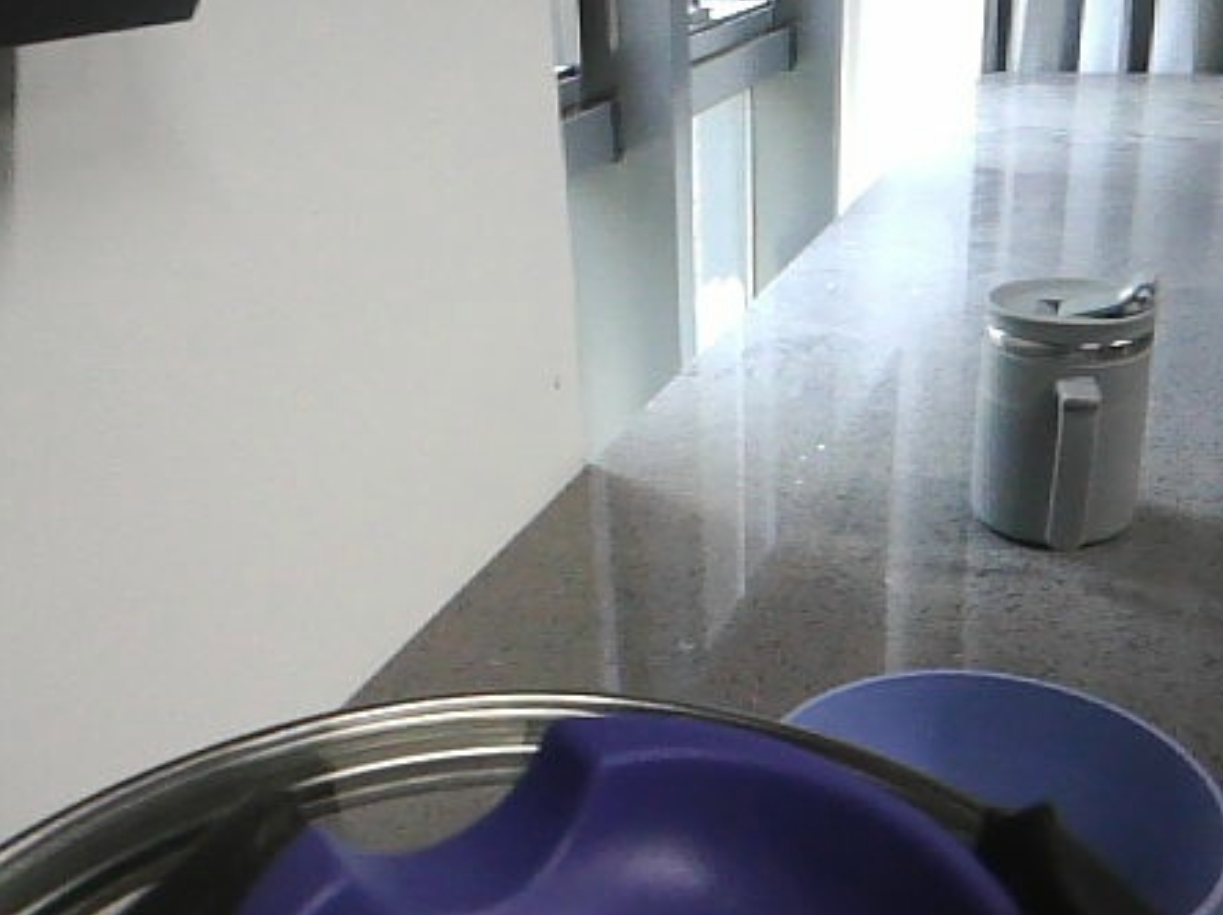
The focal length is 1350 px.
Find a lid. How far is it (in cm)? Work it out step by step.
Location: (1062, 311)
Edge pixels: (990, 313), (1152, 313)
Size in pixels = 1152 − 990 = 162 px
Physical size ≈ 7.7 cm
Depth = focal length × physical size / size in pixels = 1350 × 7.7 / 162 = 64.2 cm
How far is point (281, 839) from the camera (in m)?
0.096
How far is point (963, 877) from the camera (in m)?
0.095
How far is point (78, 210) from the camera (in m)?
0.405
